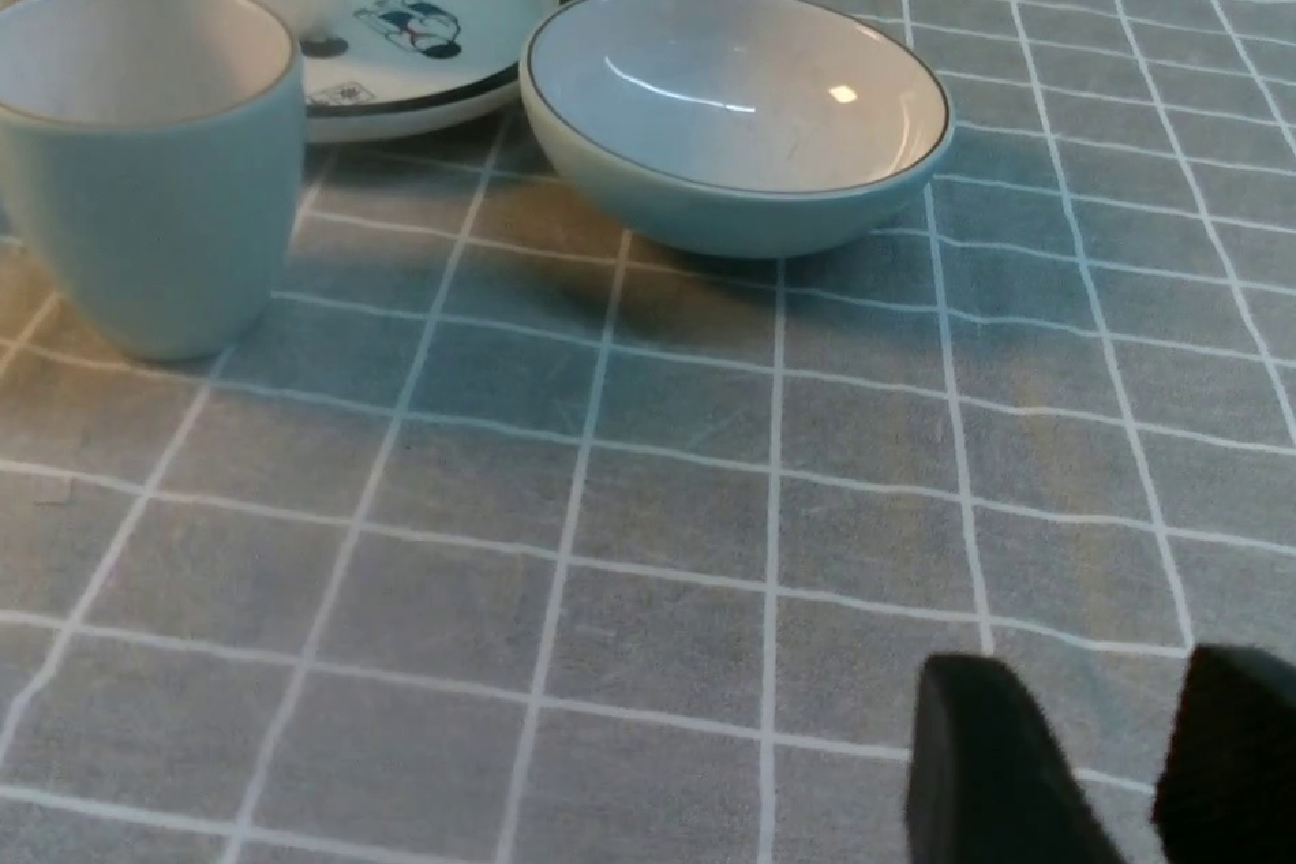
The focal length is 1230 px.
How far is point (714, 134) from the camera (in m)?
0.406
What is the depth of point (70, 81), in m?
0.293
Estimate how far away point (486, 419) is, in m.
0.309
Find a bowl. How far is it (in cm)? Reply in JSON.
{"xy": [740, 120], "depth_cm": 41.2}
